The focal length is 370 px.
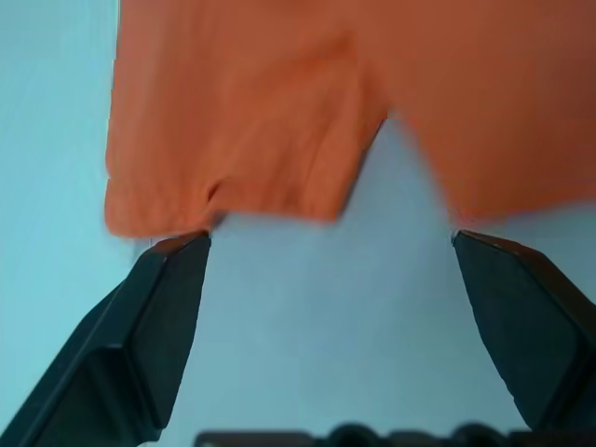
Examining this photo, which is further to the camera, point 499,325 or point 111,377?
point 499,325

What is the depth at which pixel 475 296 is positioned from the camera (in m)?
0.093

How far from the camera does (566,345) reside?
2.45 inches

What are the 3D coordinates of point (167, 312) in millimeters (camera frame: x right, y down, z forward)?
(-25, 17, 71)

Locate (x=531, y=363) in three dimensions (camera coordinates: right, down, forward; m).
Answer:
(0.045, 0.028, 0.071)

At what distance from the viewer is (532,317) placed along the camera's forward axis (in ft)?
0.231

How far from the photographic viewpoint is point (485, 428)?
2.09 inches

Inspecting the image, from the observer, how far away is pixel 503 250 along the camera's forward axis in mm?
81

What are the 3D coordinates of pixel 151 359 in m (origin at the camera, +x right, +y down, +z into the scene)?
(-0.026, 0.025, 0.065)

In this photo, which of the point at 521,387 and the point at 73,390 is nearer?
the point at 73,390

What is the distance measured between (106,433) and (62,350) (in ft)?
0.052

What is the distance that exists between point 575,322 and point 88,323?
8.4 cm

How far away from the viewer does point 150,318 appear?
0.064 metres

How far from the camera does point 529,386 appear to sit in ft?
0.235

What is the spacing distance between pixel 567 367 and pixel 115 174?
0.838 feet

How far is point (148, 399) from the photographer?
0.066 meters

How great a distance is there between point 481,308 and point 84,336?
0.086 metres

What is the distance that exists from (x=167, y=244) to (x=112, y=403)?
37 mm

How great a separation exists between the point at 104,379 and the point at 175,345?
0.017 meters

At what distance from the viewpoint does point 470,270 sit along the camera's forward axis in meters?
0.096
